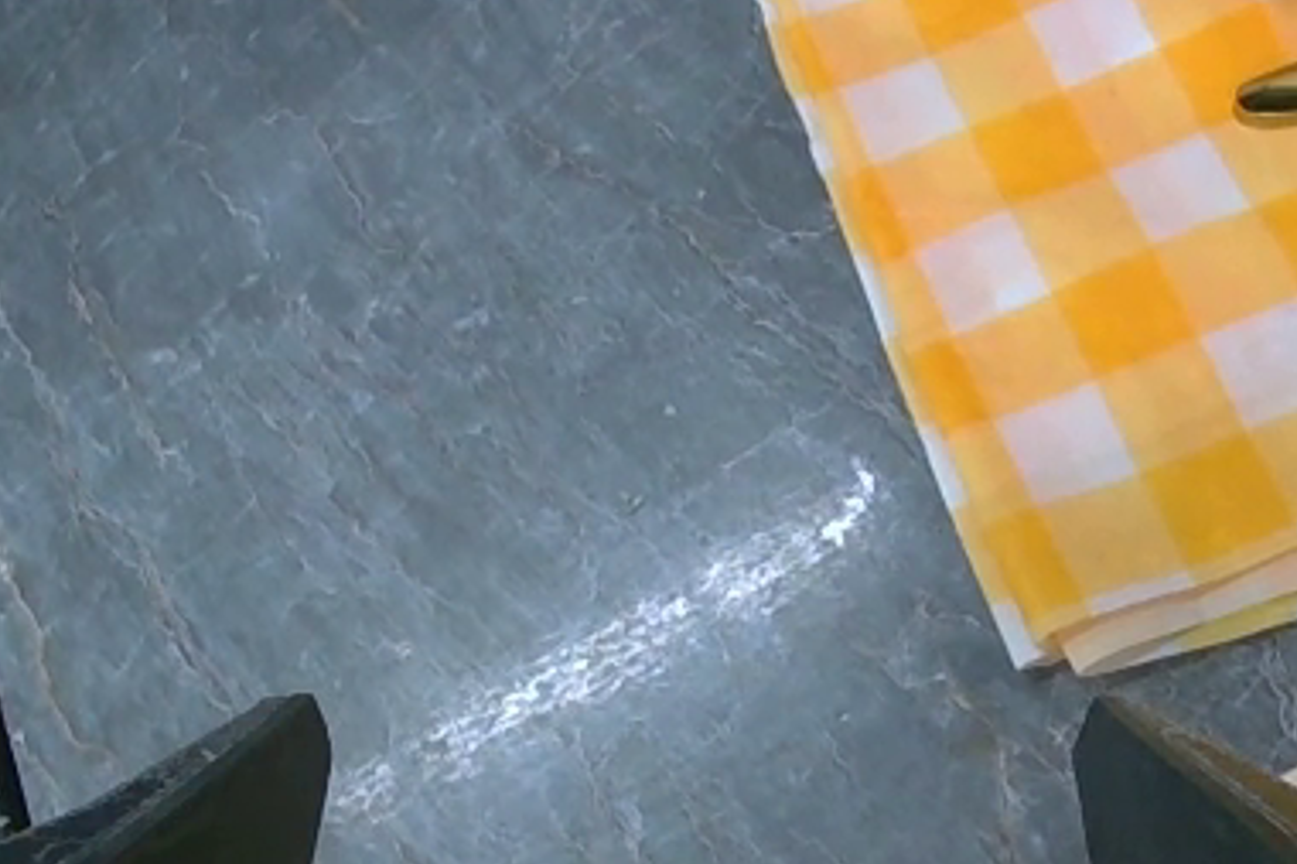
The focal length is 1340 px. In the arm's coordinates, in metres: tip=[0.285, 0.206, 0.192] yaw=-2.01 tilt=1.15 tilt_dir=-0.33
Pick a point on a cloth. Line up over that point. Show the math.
Cloth: at (1189, 343)
Where the gripper would land: (888, 839)
Error right in the image ≈ 0.078 m
Error up in the image ≈ 0.113 m
Image right, in the arm's axes = (cos(yaw), sin(yaw)) = (cos(-2.01), sin(-2.01)) = (-0.425, -0.905)
Image up, in the arm's axes = (-sin(yaw), cos(yaw)) = (0.905, -0.425)
Move = error right × image right + error up × image up = 0.078 × (-0.425, -0.905) + 0.113 × (0.905, -0.425) = (0.069, -0.119) m
Goal = tip + move = (0.285, 0.206) + (0.069, -0.119) = (0.354, 0.087) m
Length of the move = √(0.069² + (-0.119)²) = 0.138 m
Lined up before moving (within 0.02 m)? 0.138 ≥ 0.02, so no
